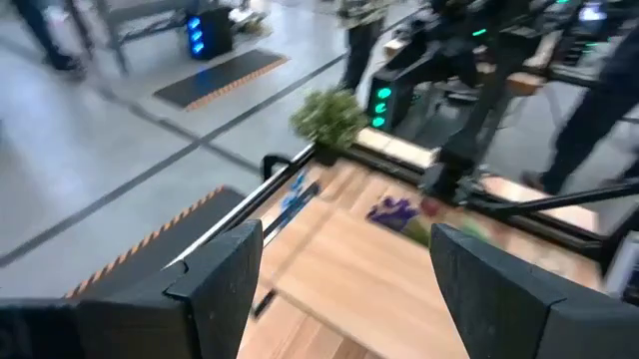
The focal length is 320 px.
Determine the physical width of the potted plant at pixel column 329, row 120. Give it in cm.
Width-wise, the potted plant at pixel column 329, row 120 comes in at 16.1 centimeters.
